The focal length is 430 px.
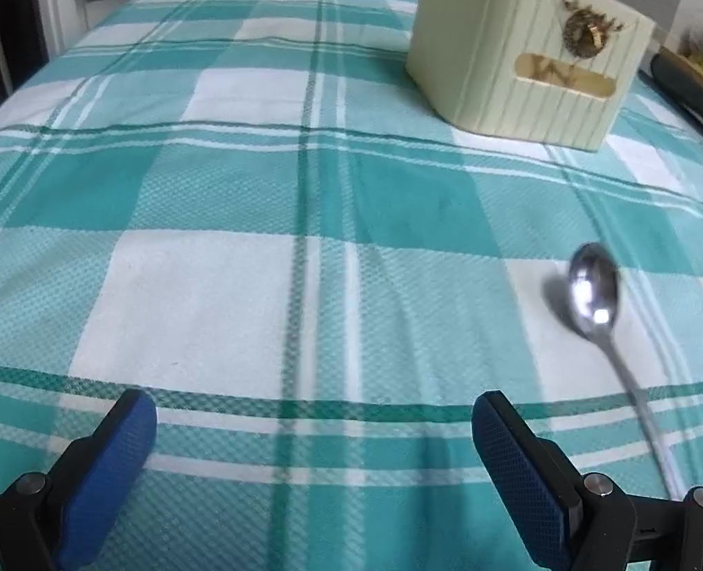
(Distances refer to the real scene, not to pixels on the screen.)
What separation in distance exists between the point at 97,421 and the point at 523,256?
0.197 metres

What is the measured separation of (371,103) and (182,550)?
0.910 feet

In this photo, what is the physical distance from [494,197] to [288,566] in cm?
20.6

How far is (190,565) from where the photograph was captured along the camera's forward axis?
96 millimetres

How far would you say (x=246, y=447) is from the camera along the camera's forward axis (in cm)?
12.3

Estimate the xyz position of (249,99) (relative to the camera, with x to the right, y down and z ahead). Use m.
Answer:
(-0.066, -0.125, 0.261)

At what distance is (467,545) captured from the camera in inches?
4.40

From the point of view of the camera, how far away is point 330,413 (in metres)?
0.135

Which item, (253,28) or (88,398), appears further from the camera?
(253,28)

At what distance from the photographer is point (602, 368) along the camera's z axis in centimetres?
16.3

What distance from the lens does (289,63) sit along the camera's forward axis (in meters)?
0.309

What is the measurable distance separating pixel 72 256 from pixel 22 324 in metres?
0.039

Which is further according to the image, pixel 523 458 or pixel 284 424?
pixel 284 424

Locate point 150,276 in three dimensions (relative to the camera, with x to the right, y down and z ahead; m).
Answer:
(-0.081, -0.003, 0.159)

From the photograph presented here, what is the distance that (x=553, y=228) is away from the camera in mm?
219

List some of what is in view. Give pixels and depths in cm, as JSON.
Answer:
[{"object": "cream utensil holder", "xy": [522, 55], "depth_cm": 23.0}]

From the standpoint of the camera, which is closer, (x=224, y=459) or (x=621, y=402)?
(x=224, y=459)

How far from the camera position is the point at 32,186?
7.16 inches
